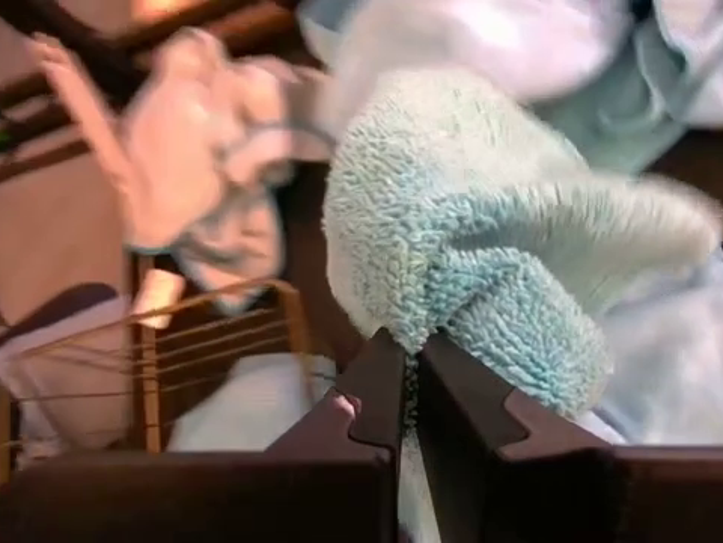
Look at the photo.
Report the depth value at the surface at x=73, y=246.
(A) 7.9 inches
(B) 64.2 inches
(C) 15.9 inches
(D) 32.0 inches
B
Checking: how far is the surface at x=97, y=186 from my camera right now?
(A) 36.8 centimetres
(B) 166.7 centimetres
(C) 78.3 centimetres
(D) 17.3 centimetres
B
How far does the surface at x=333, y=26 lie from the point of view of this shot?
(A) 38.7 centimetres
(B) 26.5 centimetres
A
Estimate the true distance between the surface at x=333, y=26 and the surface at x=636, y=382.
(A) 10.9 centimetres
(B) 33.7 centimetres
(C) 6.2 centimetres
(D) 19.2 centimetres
B
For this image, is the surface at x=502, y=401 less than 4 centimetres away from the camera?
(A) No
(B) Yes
A
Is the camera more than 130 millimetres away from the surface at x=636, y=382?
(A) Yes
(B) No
A
